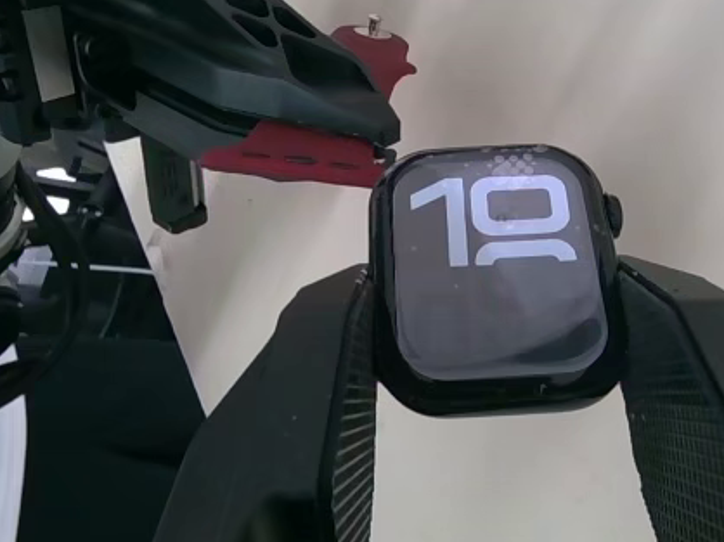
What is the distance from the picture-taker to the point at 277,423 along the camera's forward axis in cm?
6.6

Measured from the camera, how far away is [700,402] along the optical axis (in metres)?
0.065

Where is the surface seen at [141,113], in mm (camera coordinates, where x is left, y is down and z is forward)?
(41, -30, 132)

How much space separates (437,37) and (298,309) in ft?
0.494

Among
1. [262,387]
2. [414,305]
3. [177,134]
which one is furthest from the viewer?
[177,134]

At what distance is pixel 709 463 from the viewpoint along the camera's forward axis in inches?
2.52

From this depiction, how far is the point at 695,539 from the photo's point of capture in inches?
2.71

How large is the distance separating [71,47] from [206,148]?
3.9 centimetres

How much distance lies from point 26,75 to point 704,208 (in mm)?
134

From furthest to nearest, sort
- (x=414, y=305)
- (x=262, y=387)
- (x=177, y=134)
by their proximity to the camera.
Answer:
(x=177, y=134) > (x=414, y=305) > (x=262, y=387)

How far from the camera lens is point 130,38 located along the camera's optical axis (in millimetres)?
124

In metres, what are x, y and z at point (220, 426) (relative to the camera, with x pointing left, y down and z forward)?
(0.013, 0.014, 0.067)

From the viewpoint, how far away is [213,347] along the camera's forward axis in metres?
0.315

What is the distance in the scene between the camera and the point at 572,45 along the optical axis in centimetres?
16.6

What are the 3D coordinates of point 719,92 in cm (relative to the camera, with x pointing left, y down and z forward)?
(-7.3, -3.6, 13.3)

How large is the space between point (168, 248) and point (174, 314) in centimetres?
3.7

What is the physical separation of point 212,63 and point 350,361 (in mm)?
61

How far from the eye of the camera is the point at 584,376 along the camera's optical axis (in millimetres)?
87

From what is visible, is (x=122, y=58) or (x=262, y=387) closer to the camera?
(x=262, y=387)

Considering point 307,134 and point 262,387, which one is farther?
point 307,134

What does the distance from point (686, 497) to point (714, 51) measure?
10.2 cm

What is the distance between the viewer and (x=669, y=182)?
0.140 meters

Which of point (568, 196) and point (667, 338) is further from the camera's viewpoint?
point (568, 196)
